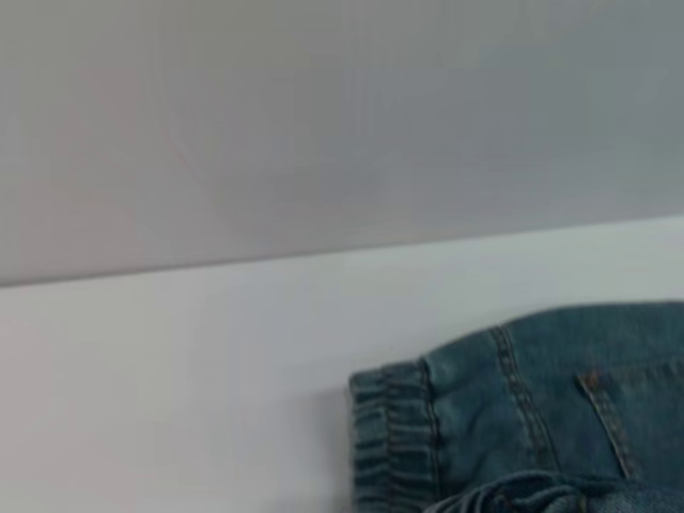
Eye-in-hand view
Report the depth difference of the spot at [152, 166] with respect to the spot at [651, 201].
-3.1 inches.
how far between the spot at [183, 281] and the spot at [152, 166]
2.9 inches.
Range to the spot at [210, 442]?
12.7 inches.
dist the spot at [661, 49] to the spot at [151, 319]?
13.0 inches.
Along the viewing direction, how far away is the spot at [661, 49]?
14.7 inches.
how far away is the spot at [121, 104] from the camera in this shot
13.4 inches.
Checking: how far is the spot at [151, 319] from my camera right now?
15.0 inches.
